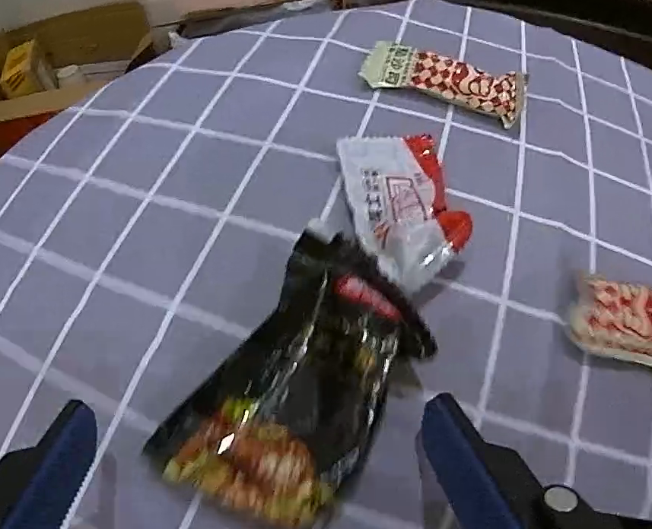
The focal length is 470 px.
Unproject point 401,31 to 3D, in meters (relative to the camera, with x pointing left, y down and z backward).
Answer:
(-0.042, -0.120, -0.220)

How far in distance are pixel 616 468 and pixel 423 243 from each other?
9.5cm

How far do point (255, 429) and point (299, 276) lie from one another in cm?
4.5

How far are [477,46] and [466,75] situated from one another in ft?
0.14

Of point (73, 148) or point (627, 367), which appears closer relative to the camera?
point (627, 367)

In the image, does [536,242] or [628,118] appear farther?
[628,118]

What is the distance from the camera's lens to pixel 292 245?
15.5cm

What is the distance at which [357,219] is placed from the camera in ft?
0.52

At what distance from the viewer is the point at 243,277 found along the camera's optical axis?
148mm

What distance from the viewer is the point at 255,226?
159 millimetres

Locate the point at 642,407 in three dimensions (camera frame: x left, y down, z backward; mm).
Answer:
(-106, 45, -124)

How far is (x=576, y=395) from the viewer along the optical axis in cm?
12.7

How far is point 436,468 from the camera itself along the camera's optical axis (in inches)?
4.09

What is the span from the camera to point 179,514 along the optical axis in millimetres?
110

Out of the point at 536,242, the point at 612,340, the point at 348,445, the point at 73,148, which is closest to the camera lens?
the point at 348,445

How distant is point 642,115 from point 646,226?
0.258 feet

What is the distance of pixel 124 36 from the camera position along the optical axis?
925 millimetres

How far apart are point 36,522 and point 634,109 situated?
11.19 inches

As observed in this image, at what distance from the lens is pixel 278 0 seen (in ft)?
2.92

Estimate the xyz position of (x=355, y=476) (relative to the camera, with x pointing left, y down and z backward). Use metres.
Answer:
(-0.009, 0.057, -0.117)

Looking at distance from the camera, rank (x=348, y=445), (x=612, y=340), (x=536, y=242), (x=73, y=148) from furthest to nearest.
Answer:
(x=73, y=148) → (x=536, y=242) → (x=612, y=340) → (x=348, y=445)
